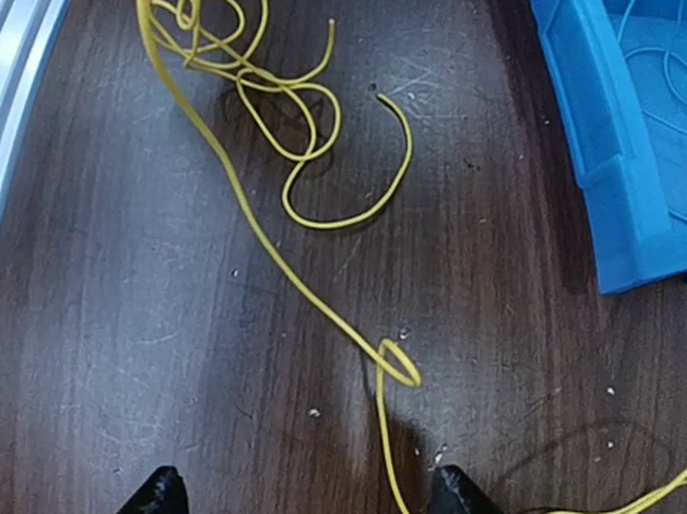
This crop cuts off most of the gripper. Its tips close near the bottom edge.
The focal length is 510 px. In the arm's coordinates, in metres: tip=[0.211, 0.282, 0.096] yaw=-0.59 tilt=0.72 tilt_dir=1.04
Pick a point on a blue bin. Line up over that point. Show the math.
Blue bin: at (677, 193)
Going straight down, the gripper lands at: (320, 443)
Gap right in the image ~ 0.166 m
Gap up in the image ~ 0.090 m
Image right, in the arm's axes = (cos(yaw), sin(yaw)) = (cos(-0.59), sin(-0.59)) = (0.831, -0.556)
Image up, in the arm's axes = (-sin(yaw), cos(yaw)) = (0.556, 0.831)
Move = gap right * image right + gap up * image up = 0.166 * (0.831, -0.556) + 0.090 * (0.556, 0.831) = (0.188, -0.018) m
New position = tip + move = (0.211, 0.282) + (0.188, -0.018) = (0.399, 0.264) m
Length of the move = sqrt(0.188**2 + (-0.018)**2) = 0.189 m
Lined up before moving (within 0.02 m)? 0.189 >= 0.02, so no
